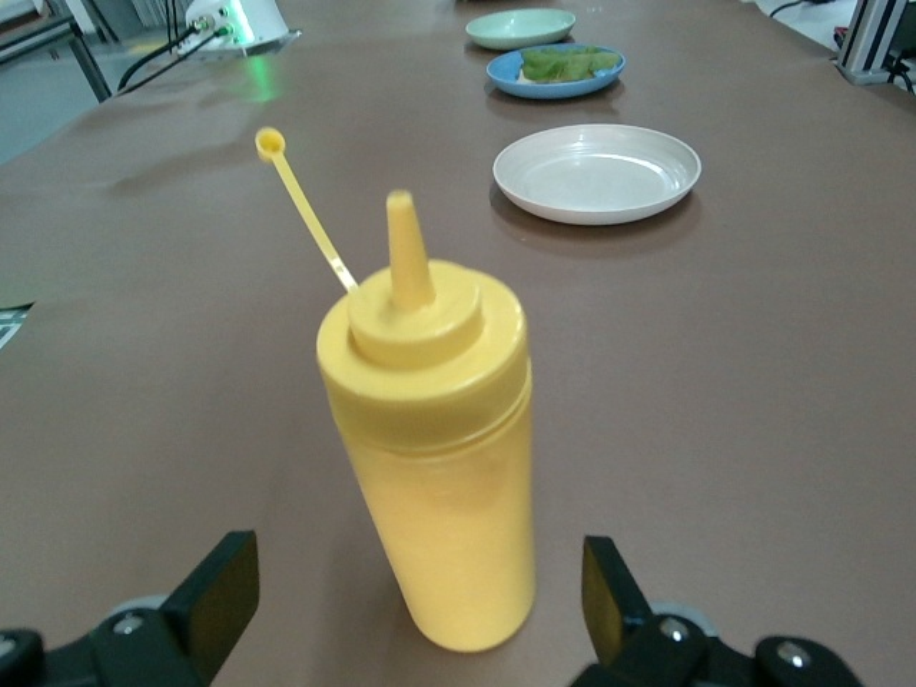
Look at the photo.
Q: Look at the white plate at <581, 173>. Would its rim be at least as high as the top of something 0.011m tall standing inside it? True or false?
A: true
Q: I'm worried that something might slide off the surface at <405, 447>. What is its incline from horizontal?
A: approx. 87 degrees
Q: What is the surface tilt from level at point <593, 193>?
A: approx. 1 degree
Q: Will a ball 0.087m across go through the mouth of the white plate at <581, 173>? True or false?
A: true
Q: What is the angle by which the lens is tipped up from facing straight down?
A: approx. 49 degrees
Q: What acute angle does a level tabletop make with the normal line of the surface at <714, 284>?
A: approx. 90 degrees
